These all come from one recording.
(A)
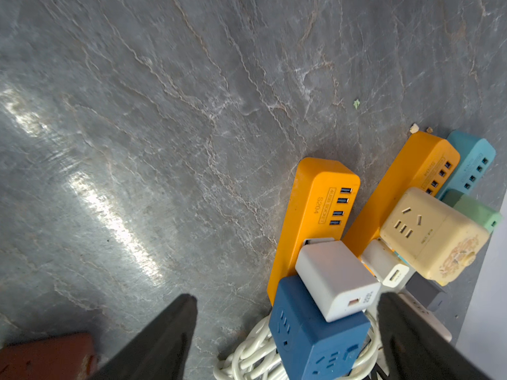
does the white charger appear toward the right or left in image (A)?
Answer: right
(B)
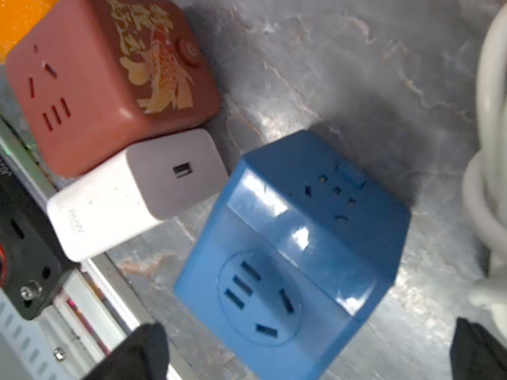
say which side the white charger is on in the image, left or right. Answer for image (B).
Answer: left
